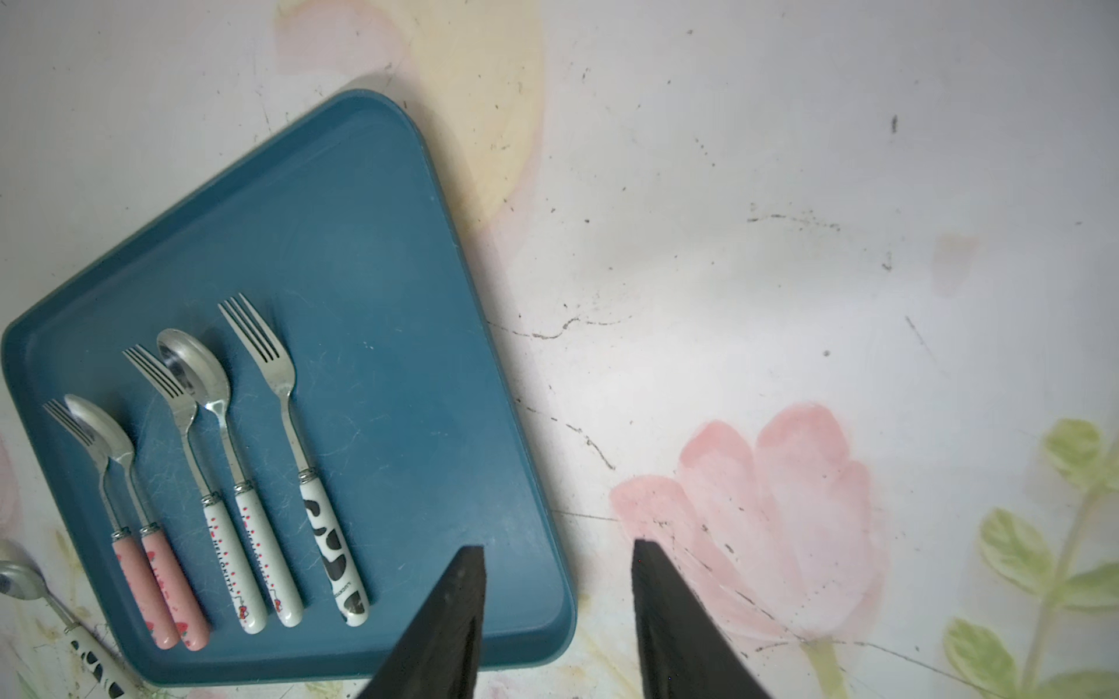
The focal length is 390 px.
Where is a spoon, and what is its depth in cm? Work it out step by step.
Position in the image: (192, 362)
Endpoints: (177, 329), (303, 609)
Apparent span = sqrt((303 - 177)^2 + (609 - 329)^2) = 307 px
Actual span: about 17.3 cm
Distance = focal length * actual span / apparent span = 390 * 17.3 / 307 = 22.0 cm
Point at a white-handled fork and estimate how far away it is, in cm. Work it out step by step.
Position in the image: (266, 348)
Endpoints: (240, 295), (367, 617)
Apparent span = sqrt((367 - 240)^2 + (617 - 295)^2) = 346 px
Actual span: about 18.9 cm
Distance = focal length * actual span / apparent span = 390 * 18.9 / 346 = 21.3 cm
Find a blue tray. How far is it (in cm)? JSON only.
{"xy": [320, 229], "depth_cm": 20.4}
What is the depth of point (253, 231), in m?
0.216
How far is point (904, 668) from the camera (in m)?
0.160
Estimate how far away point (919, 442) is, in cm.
14.7
